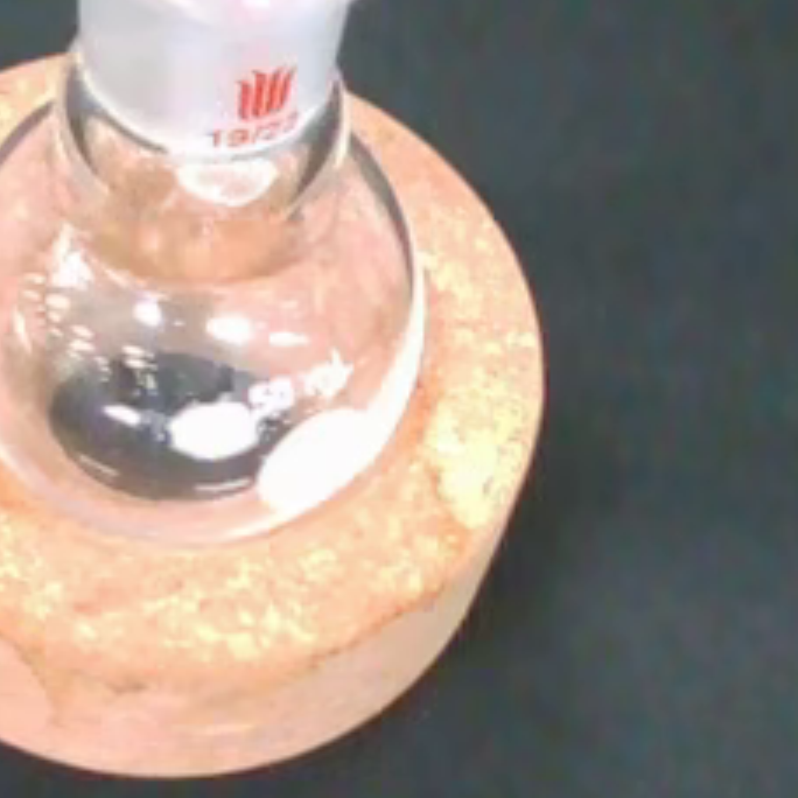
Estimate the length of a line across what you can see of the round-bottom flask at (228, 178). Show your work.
Real size: about 4.0 cm
Edges: (18, 127), (405, 222)
Size in pixels = sqrt((405 - 18)^2 + (222 - 127)^2) = 398 px
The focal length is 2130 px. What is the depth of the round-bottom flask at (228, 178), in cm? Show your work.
Distance from the camera = focal length * real size / size in pixels = 2130 * 4.0 / 398 = 21.4 cm
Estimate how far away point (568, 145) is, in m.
0.284
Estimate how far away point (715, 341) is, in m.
0.272
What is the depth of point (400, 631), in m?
0.220
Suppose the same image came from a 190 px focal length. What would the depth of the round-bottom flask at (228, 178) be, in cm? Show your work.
Distance from the camera = focal length * real size / size in pixels = 190 * 4.0 / 398 = 1.9 cm
